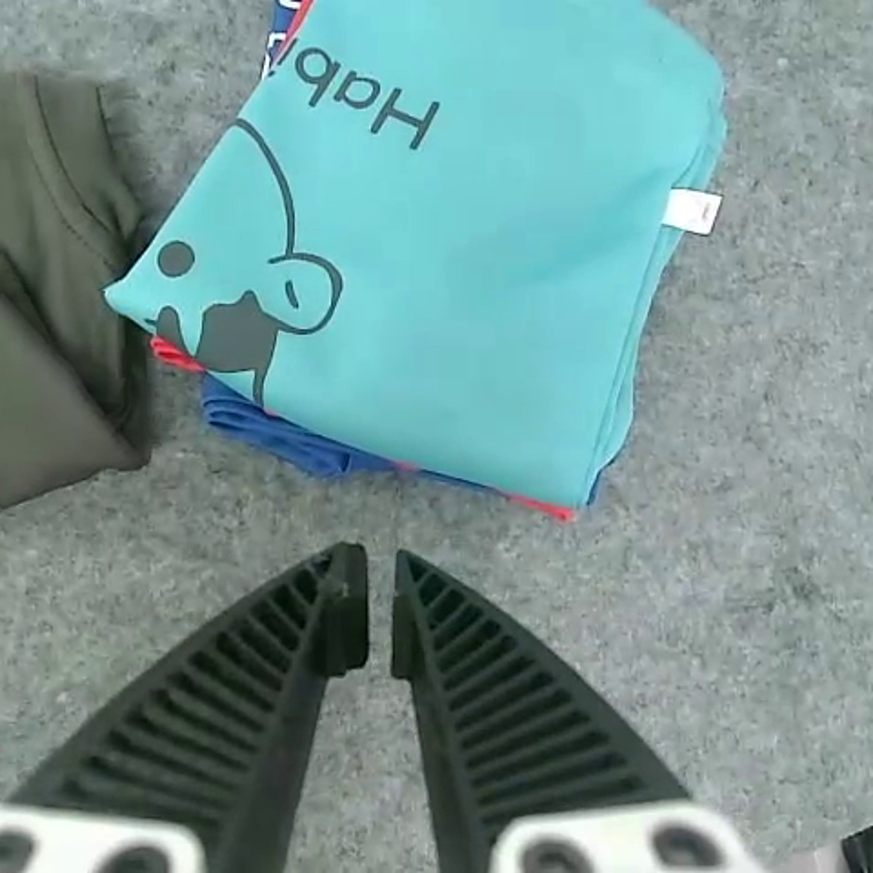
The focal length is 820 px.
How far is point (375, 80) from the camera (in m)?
0.252
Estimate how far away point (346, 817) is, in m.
0.280
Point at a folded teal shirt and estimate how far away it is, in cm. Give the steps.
Location: (446, 239)
Opposite edges: (222, 134), (649, 306)
Apparent size = √((649 − 222)² + (306 − 134)²) = 460 px
Physical size ≈ 13.4 cm
Distance = focal length × physical size ÷ apparent size = 820 × 13.4 ÷ 460 = 23.9 cm
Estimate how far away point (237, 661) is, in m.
0.106
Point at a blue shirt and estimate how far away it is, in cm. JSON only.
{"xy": [273, 435], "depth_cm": 27.2}
